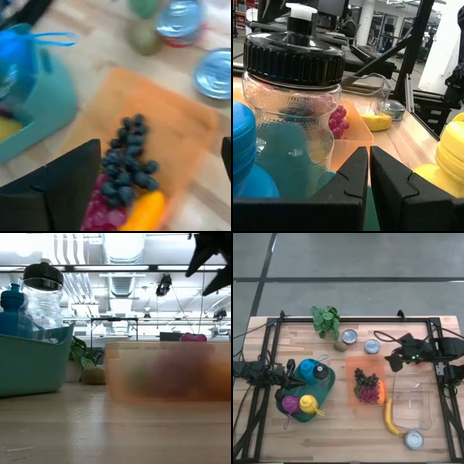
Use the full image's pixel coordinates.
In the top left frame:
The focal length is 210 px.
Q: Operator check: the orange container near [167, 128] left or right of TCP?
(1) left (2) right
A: (2)
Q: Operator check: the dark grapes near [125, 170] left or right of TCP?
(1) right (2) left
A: (2)
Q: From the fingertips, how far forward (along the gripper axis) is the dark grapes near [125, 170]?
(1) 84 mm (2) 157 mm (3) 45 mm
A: (2)
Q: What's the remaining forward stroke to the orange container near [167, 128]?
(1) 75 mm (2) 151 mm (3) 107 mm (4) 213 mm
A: (4)
